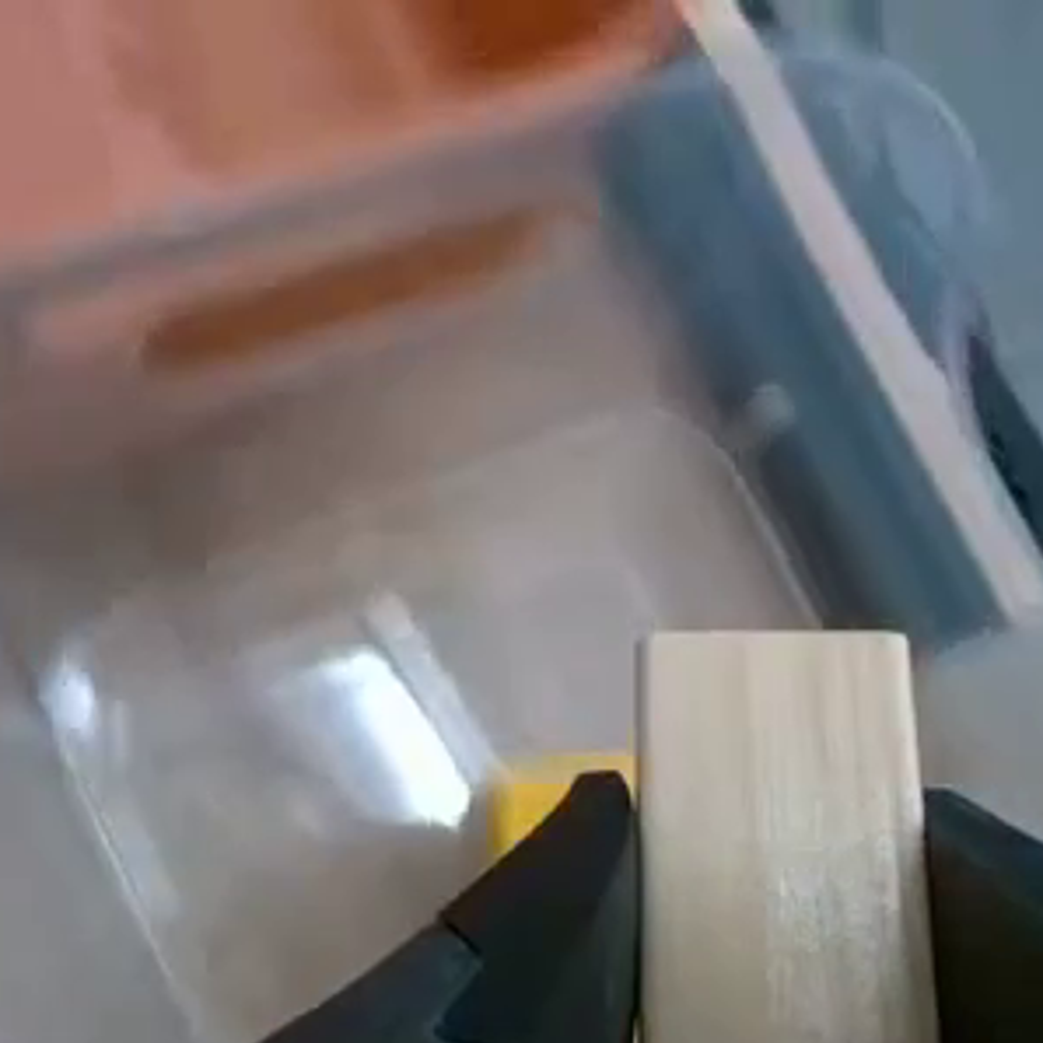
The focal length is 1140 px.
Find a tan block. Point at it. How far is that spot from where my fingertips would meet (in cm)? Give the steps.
Where the fingertips would meet: pixel (773, 829), depth ~ 10.9 cm
Tan block: pixel (785, 880), depth ~ 9.4 cm
Ahead = object depth - fingertip depth = 9.4 - 10.9 = -1.5 cm
Right of the fingertips ~ 0.0 cm
Down from the fingertips ~ 0.2 cm
Total distance = sqrt(ahead**2 + right**2 + down**2) = sqrt((-1.5)**2 + 0.0**2 + 0.2**2) = 1.5 cm
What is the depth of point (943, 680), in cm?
17.5
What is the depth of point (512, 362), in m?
0.198
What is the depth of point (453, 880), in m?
0.177
